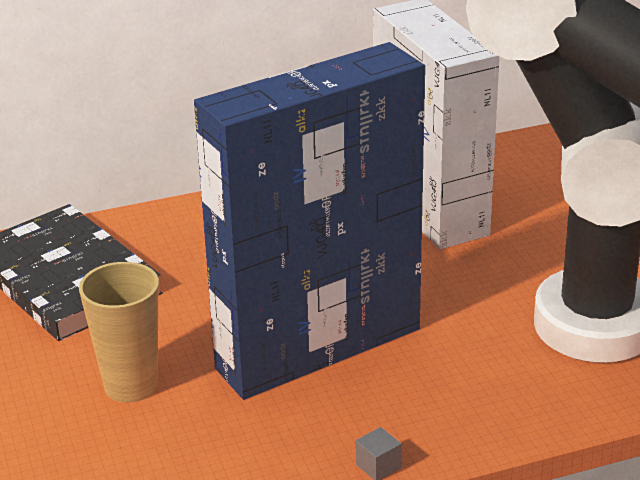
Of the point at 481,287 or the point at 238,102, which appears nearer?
the point at 238,102

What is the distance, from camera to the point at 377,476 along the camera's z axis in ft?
3.887

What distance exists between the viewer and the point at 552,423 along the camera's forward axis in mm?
1244

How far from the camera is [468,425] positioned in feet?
4.081

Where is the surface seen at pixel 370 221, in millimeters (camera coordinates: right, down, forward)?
(44, -16, 1257)

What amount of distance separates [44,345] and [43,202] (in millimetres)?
374

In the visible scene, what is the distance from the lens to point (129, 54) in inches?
64.06

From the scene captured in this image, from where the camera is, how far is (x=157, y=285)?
1234mm

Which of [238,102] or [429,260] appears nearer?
[238,102]

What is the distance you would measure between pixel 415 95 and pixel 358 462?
31.2 cm

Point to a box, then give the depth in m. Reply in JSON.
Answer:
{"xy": [450, 118], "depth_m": 1.389}

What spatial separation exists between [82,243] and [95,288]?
0.659 feet

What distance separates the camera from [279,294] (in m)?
1.240

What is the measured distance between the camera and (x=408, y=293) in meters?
1.327

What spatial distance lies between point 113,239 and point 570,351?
473mm

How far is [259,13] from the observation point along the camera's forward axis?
1.654 metres

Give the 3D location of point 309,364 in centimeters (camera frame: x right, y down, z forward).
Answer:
(-1.0, 11.3, 130.1)
